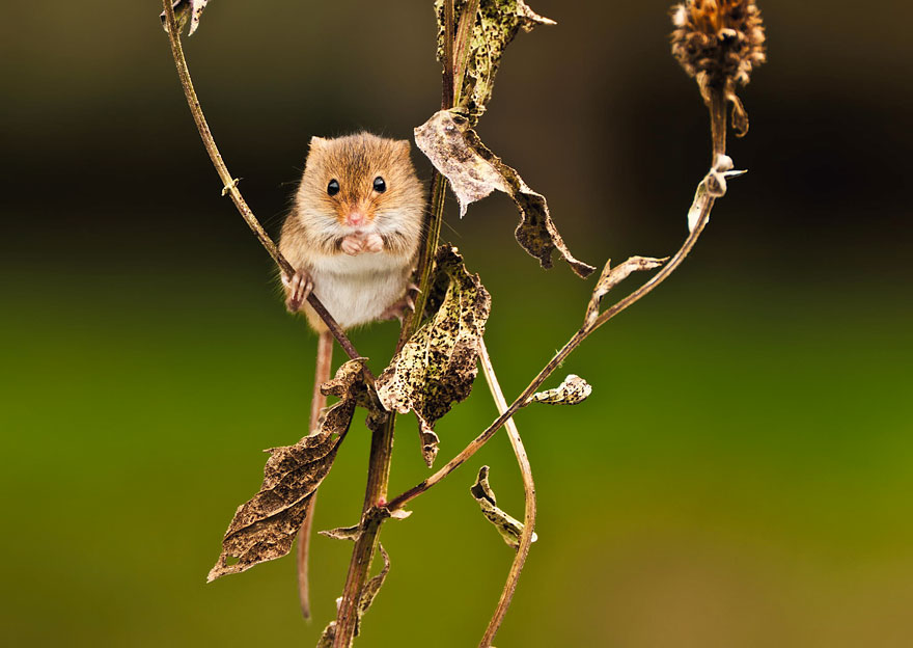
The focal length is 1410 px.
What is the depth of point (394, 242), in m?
0.38
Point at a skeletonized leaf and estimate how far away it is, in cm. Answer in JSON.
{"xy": [293, 481], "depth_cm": 27.5}
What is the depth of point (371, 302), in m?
0.37
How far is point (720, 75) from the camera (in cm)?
24.4
